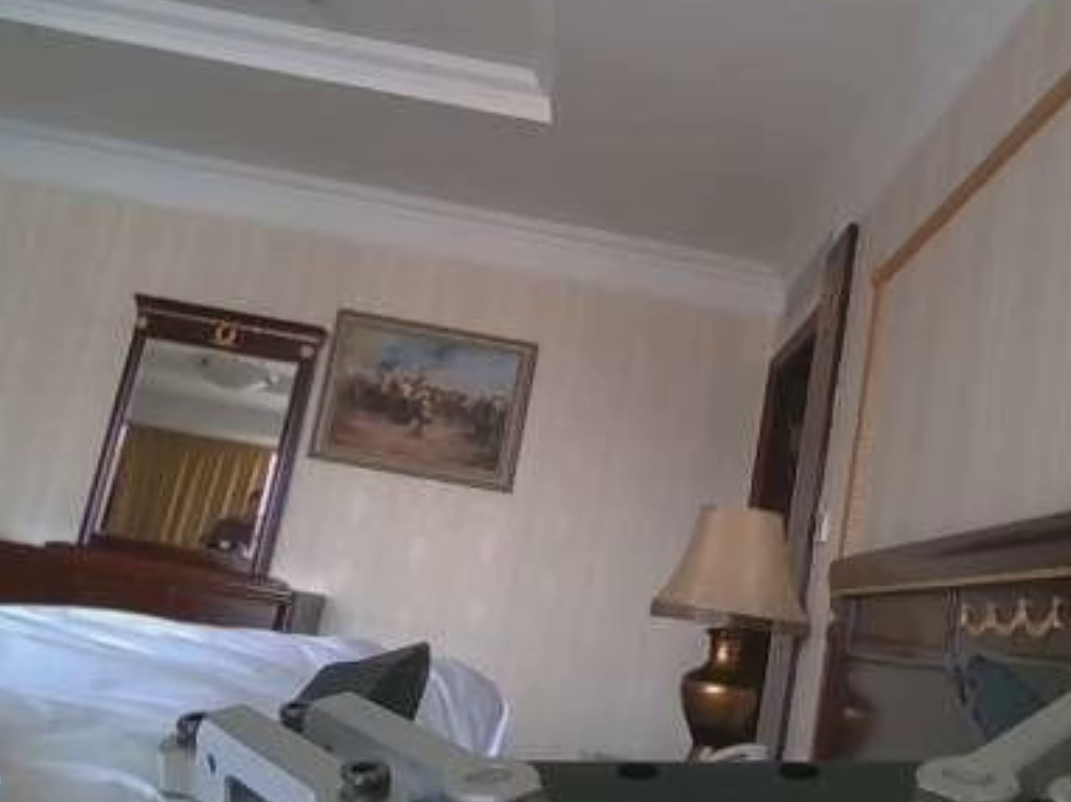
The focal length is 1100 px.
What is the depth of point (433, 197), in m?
4.243
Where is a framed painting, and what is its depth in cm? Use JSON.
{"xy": [421, 399], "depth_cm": 417.9}
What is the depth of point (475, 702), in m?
2.166
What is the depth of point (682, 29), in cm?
281.9
